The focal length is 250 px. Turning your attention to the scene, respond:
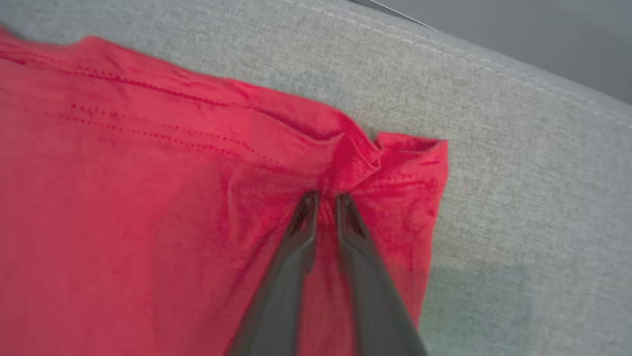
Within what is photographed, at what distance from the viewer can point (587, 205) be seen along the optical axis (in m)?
0.10

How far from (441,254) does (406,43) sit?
0.09 meters

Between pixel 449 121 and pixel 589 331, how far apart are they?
3.95 inches

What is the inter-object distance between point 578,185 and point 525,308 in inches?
2.23

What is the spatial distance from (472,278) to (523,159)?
54 mm

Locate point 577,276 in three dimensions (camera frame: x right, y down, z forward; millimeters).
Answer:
(107, 40, 98)

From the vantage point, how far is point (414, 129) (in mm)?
103

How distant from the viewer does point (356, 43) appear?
107 mm

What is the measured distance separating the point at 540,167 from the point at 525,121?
20mm

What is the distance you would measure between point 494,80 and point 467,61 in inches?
0.57

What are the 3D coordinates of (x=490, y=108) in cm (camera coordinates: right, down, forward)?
(7.5, -2.9, 10.5)

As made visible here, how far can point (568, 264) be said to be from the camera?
9.8cm

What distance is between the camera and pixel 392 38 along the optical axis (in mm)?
108

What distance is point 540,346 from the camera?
0.09m

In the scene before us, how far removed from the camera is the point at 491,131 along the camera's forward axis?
10.4 centimetres

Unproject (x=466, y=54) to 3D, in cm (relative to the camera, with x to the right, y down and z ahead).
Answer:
(6.5, -5.4, 10.7)

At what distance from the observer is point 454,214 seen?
3.86 inches

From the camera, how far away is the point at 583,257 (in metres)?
0.10
